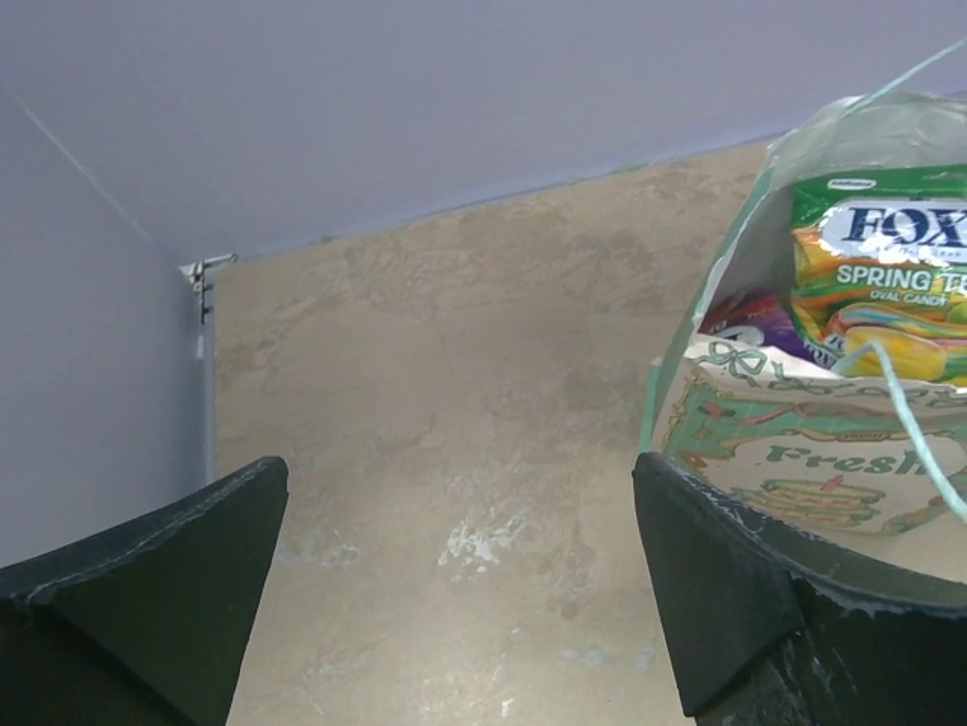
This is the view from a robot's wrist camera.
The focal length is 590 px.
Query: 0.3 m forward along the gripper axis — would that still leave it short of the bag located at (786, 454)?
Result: No.
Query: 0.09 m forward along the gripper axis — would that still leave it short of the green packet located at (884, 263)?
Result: Yes.
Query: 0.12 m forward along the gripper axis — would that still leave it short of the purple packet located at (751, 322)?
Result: Yes.
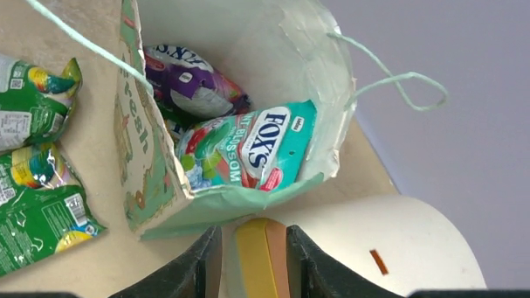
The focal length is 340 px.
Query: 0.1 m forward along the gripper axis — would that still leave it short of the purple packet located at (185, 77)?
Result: Yes.
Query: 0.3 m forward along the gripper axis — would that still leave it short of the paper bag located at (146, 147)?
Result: No.
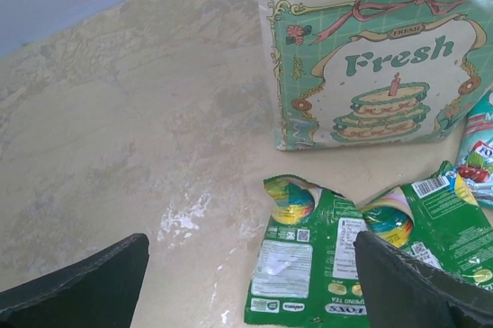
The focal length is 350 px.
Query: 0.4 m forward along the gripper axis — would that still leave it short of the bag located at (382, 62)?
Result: No.
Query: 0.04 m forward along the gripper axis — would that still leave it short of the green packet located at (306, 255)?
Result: Yes.
